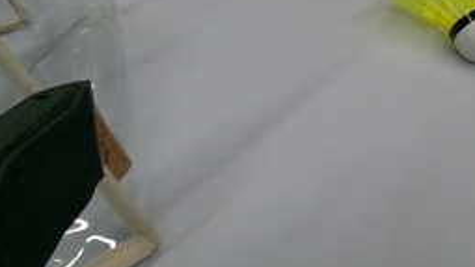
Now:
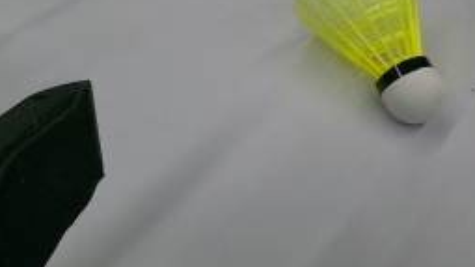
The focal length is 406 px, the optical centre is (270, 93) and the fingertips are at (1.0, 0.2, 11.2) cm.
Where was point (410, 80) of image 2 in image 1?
out of view
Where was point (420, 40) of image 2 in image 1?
out of view
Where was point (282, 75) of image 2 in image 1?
[367, 32]
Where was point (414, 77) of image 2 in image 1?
out of view
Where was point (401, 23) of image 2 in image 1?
out of view
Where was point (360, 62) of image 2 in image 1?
[436, 16]
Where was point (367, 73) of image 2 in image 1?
[440, 28]
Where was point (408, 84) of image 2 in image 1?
out of view
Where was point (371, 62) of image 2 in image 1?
[446, 14]
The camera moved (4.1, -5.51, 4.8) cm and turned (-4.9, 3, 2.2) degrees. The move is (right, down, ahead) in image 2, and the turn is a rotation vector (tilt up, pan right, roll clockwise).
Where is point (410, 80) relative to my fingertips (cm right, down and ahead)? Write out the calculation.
Match in image 1: out of view, so can't triangulate
Depth by eye ≈ 17.3 cm
Right of the camera = (x - centre x) * depth / focal length = (410 - 270) * 17.3 / 406 = 6.0 cm
Down from the camera = (y - centre y) * depth / focal length = (80 - 93) * 17.3 / 406 = -0.6 cm
From the fingertips = (right, down, depth) - fingertips = (6.0, -0.6, 17.3) - (1.0, 0.2, 11.2) = (5.0, -0.8, 6.1) cm
Between the fingers? no
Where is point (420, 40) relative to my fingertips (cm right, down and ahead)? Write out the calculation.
Match in image 1: out of view, so can't triangulate
Depth by eye ≈ 18.6 cm
Right of the camera = (x - centre x) * depth / focal length = (420 - 270) * 18.6 / 406 = 6.9 cm
Down from the camera = (y - centre y) * depth / focal length = (40 - 93) * 18.6 / 406 = -2.4 cm
From the fingertips = (right, down, depth) - fingertips = (6.9, -2.4, 18.6) - (1.0, 0.2, 11.2) = (5.9, -2.6, 7.4) cm
Between the fingers? no
